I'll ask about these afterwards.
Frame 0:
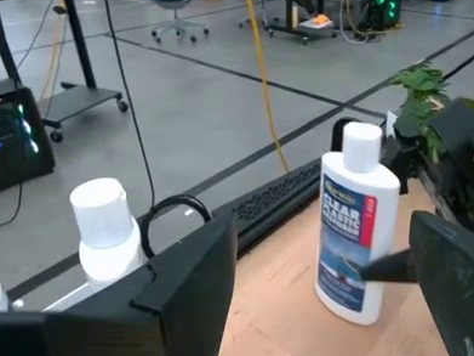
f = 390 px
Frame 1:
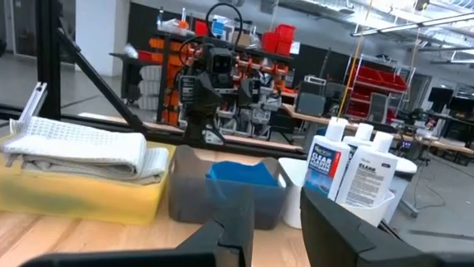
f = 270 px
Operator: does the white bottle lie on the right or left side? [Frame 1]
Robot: Right
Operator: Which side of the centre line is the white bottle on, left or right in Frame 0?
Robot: Right
